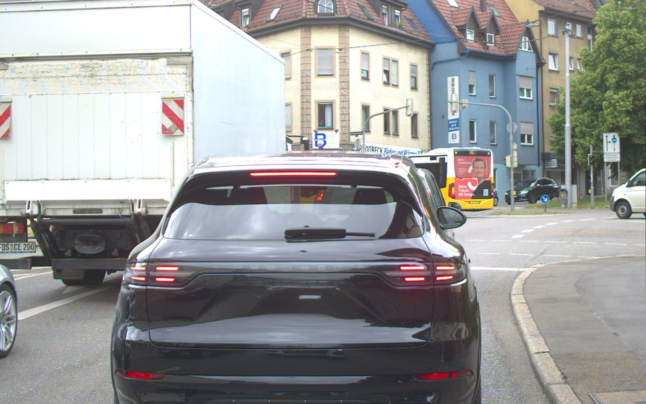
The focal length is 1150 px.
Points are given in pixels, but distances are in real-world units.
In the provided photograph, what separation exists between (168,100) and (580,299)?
518 cm

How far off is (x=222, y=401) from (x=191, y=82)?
8006 mm

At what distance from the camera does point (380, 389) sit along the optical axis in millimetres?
5613

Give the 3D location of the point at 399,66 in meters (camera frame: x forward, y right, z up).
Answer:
(73.86, 5.02, 8.36)

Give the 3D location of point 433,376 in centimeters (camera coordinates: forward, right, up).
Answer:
(560, 54, -86)

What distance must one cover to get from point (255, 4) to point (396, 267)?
69.6m

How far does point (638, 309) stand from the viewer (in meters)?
11.7

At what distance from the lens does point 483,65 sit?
7883 centimetres

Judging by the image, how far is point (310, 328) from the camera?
18.3 feet

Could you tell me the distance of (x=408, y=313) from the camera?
18.2 feet

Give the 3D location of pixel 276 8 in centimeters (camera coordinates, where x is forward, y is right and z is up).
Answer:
(7310, -282, 1192)

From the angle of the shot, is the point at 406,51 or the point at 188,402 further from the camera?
the point at 406,51

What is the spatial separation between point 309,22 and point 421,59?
10.4 m

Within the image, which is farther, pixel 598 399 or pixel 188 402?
pixel 598 399

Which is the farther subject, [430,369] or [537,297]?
[537,297]

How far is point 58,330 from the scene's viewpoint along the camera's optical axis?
11.5 m

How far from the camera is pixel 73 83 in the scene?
13.4m

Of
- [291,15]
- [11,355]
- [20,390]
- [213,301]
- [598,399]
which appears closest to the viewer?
[213,301]

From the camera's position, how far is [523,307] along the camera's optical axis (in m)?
12.5

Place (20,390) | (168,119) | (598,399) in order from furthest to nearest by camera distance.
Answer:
(168,119), (20,390), (598,399)

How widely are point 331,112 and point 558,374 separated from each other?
66.3 metres

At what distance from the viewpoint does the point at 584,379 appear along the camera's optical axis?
8143mm

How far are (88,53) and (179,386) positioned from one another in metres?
8.44
